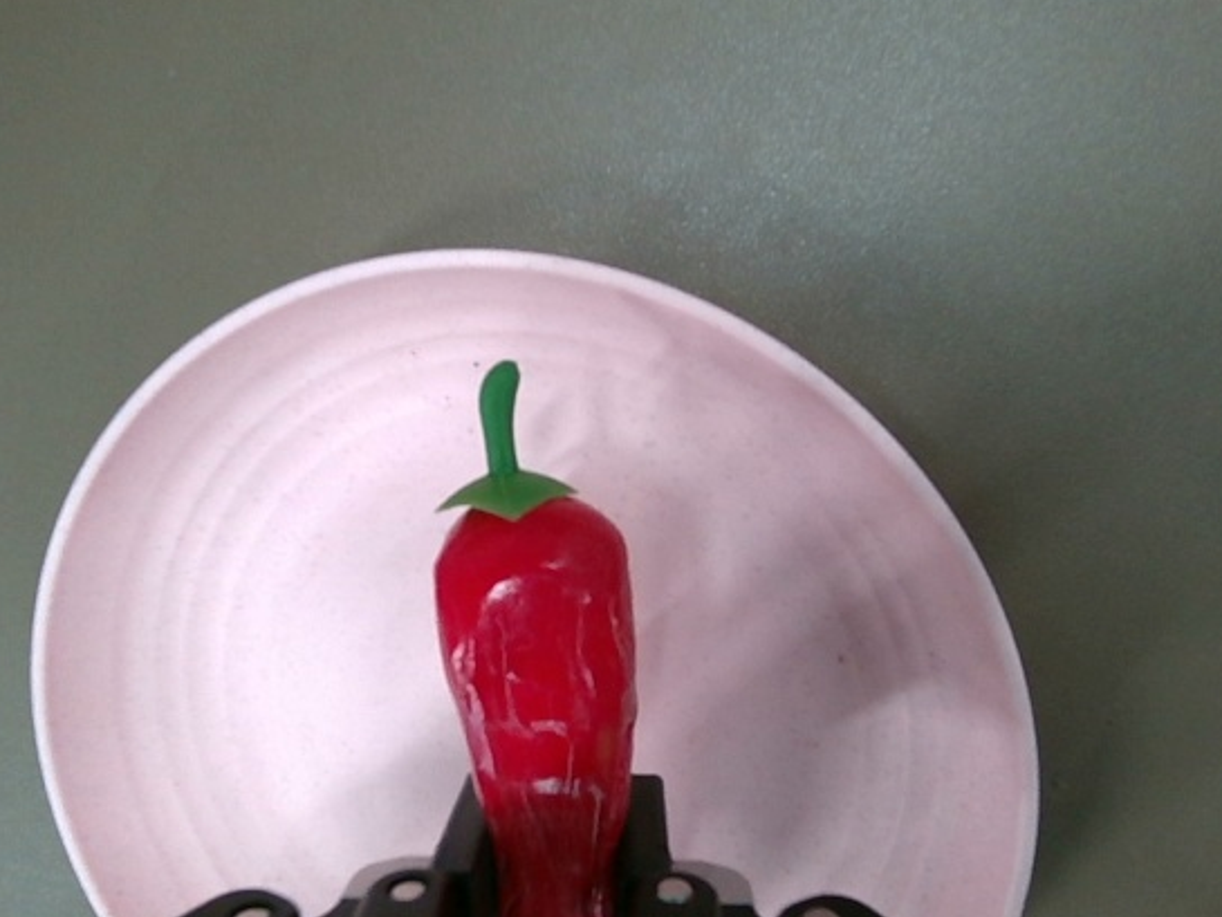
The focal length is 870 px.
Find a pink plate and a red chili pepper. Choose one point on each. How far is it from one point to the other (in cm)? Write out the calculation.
Pink plate: pixel (229, 622), depth ≈ 18.8 cm
Red chili pepper: pixel (537, 646), depth ≈ 12.2 cm
Gap across the image ≈ 7.3 cm
Depth gap = 18.8 - 12.2 = 6.6 cm
Straight-line distance = √(gap across the image² + depth gap²) = √(7.3² + 6.6²) = 9.8 cm
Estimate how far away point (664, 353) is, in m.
0.154
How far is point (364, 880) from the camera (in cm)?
12.5
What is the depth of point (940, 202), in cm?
15.4
